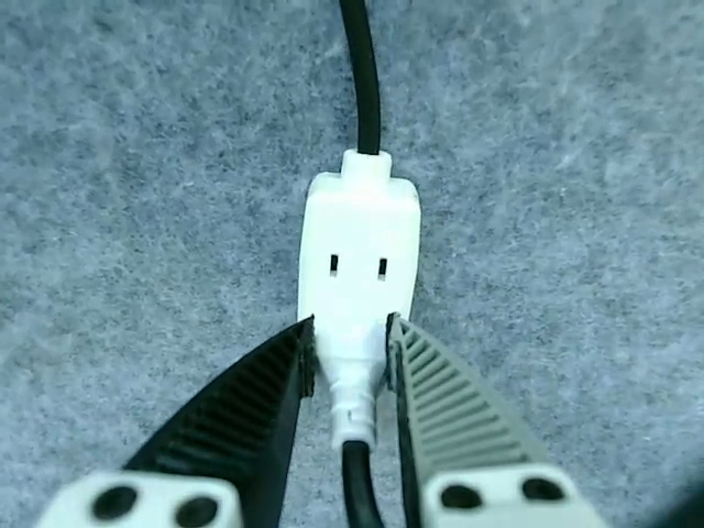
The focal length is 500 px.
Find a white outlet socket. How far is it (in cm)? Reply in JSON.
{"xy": [361, 235], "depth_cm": 12.2}
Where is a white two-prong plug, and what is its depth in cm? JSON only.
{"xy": [352, 385], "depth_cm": 12.3}
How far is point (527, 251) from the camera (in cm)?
12.9
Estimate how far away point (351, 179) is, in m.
0.118
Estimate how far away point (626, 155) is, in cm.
11.4
